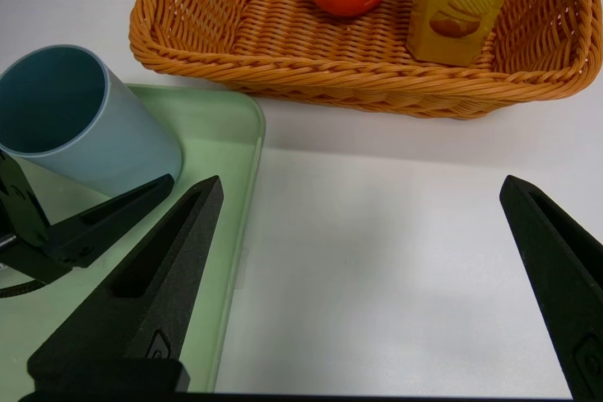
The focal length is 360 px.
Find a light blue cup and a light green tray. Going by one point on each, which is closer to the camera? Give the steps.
Light blue cup: pixel (69, 120), depth: about 24.6 cm
Light green tray: pixel (213, 118), depth: about 31.3 cm
Depths: 24.6 < 31.3
Answer: light blue cup
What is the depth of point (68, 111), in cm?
24.3
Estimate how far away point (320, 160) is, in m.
0.30
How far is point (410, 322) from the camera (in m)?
0.25
